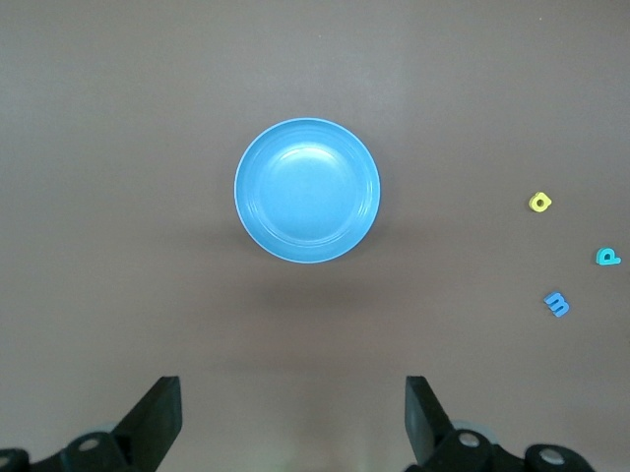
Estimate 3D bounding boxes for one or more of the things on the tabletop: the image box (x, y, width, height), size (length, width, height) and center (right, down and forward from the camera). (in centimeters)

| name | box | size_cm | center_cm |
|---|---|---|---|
| blue plate | [234, 118, 146, 146] | [19.2, 19.1, 2.1] | [-1.0, -6.1, 53.1] |

